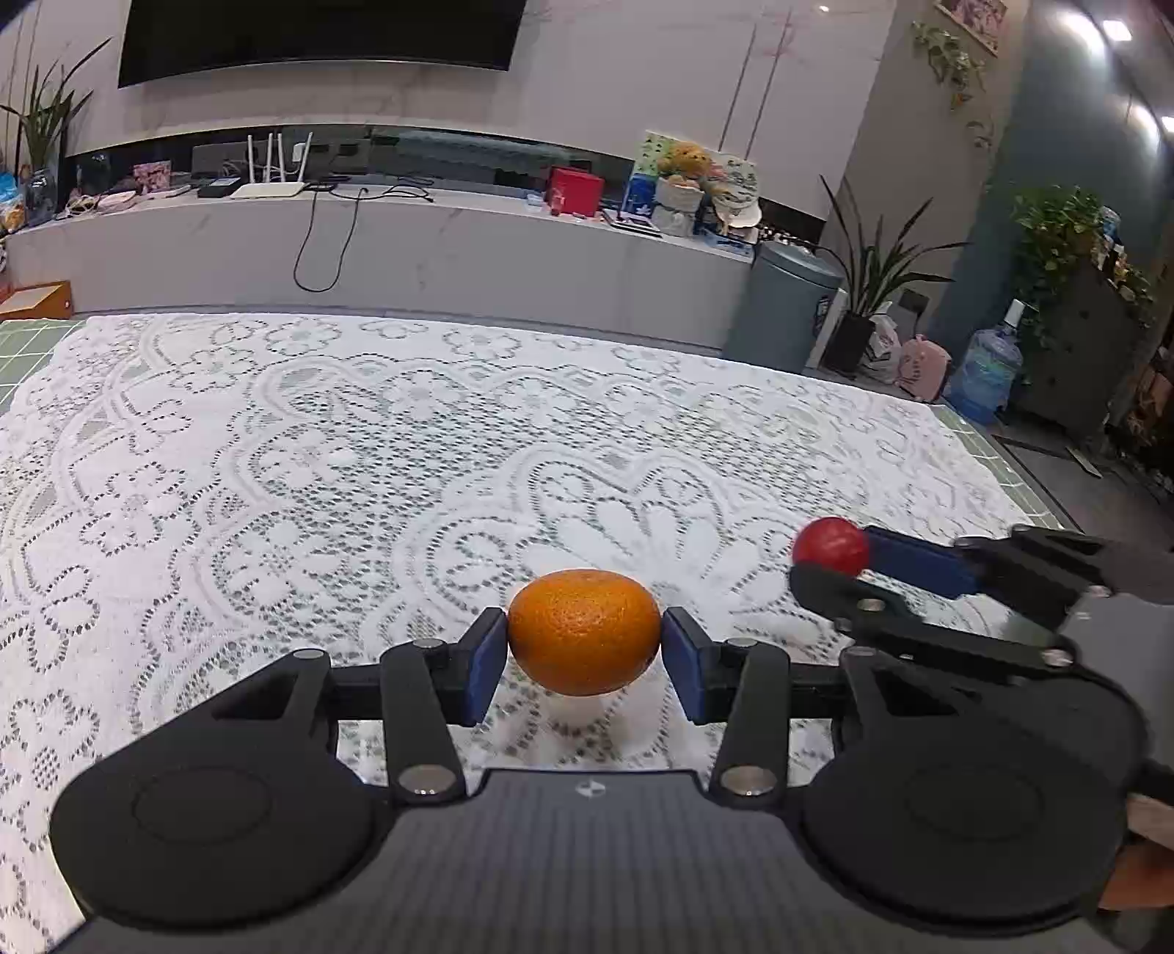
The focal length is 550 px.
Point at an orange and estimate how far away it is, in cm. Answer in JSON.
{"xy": [585, 630], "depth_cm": 13.9}
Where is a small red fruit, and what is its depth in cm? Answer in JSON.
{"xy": [833, 541], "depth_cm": 19.2}
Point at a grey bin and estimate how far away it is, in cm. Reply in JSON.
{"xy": [792, 286], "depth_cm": 132.6}
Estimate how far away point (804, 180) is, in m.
1.577
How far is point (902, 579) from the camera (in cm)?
18.7
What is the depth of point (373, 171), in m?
1.358
